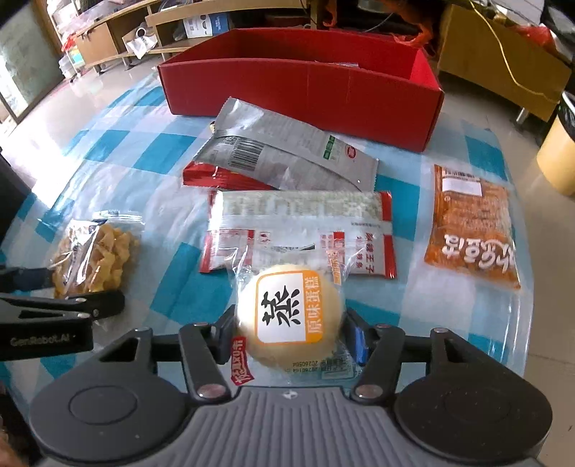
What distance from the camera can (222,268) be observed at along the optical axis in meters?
0.179

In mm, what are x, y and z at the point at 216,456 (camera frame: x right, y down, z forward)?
(-13, 37, 36)

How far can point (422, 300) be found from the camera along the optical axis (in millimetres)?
163

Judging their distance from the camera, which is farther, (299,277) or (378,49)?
(378,49)

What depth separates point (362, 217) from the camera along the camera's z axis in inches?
6.97

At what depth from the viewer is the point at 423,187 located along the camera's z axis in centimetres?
20.4

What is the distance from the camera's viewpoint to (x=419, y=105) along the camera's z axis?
0.591 feet

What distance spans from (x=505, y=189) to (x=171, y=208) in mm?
283

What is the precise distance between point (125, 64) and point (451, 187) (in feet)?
5.462

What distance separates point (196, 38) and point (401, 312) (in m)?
1.213

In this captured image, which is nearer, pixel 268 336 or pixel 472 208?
pixel 268 336

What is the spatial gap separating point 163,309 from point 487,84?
93.7 cm

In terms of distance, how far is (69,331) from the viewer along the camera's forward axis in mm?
101

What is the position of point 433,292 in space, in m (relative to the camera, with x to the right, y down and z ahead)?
(0.099, 0.030, 0.165)

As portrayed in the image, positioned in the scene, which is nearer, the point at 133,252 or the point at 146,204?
the point at 133,252

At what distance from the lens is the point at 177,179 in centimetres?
22.0

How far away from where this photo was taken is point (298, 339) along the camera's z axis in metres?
0.103

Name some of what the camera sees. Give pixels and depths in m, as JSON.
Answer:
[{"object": "orange packet", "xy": [470, 222], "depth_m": 0.159}, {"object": "red packet", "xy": [215, 177], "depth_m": 0.202}, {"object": "silver pouch", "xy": [284, 151], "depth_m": 0.184}, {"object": "red-and-white flat packet", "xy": [298, 229], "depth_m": 0.176}, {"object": "steamed cake packet", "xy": [289, 314], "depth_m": 0.108}, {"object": "red box", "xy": [305, 89], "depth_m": 0.205}]
